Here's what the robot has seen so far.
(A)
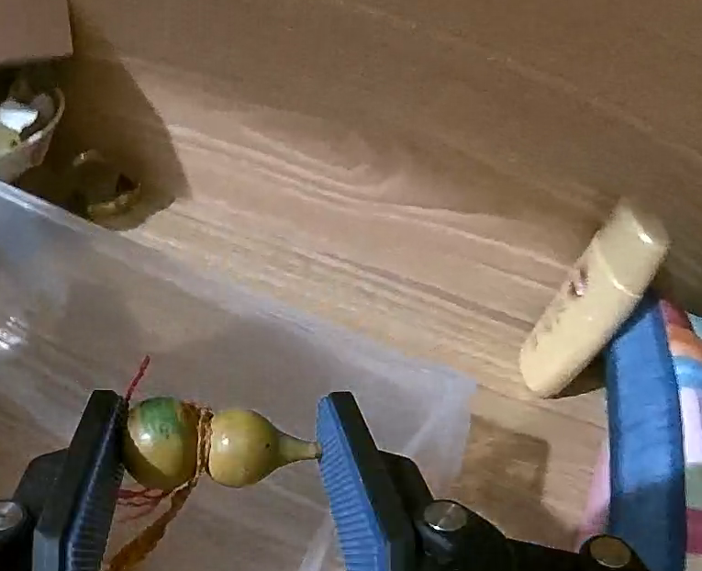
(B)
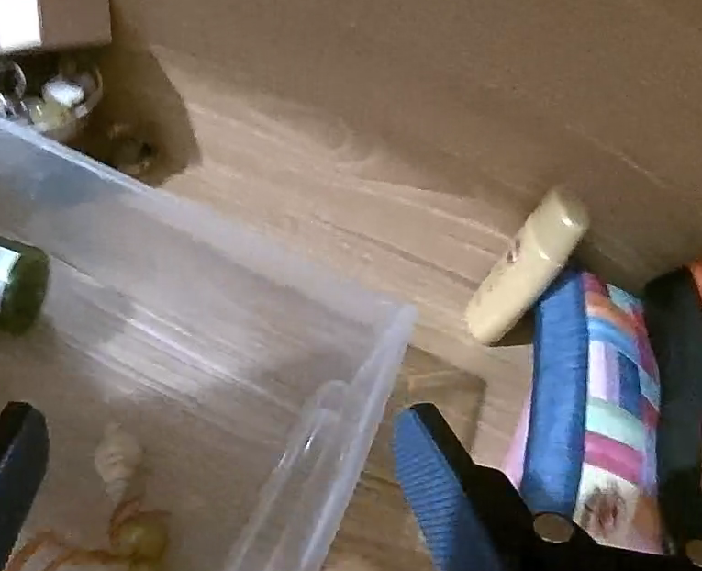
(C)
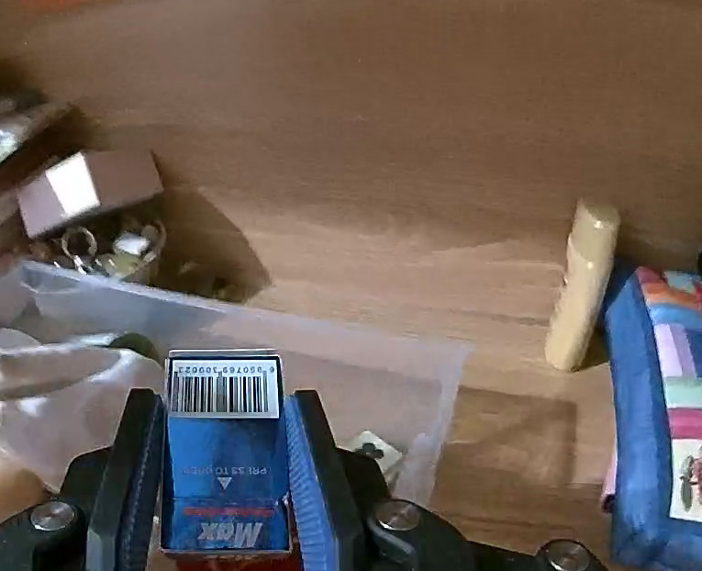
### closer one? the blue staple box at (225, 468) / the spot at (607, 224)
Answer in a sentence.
The nearer to the camera, of the blue staple box at (225, 468) and the spot at (607, 224), is the blue staple box at (225, 468).

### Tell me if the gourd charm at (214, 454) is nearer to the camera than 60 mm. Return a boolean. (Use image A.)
False

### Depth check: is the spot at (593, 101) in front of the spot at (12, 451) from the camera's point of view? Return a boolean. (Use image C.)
False

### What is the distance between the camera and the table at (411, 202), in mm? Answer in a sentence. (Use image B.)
The table at (411, 202) is at a depth of 343 mm.

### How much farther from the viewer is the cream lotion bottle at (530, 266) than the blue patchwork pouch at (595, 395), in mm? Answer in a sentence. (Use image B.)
The cream lotion bottle at (530, 266) is more remote from the camera than the blue patchwork pouch at (595, 395) by 45 mm.

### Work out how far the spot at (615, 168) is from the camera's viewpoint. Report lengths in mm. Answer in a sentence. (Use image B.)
The estimated depth of the spot at (615, 168) from the camera is 295 mm.

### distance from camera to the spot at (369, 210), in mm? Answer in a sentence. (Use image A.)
From the lens, the spot at (369, 210) is about 280 mm away.

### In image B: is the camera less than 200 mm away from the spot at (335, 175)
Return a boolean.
False

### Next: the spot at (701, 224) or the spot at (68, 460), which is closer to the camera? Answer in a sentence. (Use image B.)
When the spot at (701, 224) and the spot at (68, 460) are compared by distance to the camera, the closer is the spot at (68, 460).

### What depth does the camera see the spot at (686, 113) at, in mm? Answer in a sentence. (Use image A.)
The camera's distance to the spot at (686, 113) comes out to 213 mm.

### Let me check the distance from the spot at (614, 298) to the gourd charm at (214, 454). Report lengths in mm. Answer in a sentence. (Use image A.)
The distance separating the spot at (614, 298) and the gourd charm at (214, 454) is roughly 182 mm.

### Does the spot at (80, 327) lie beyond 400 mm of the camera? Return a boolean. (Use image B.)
False

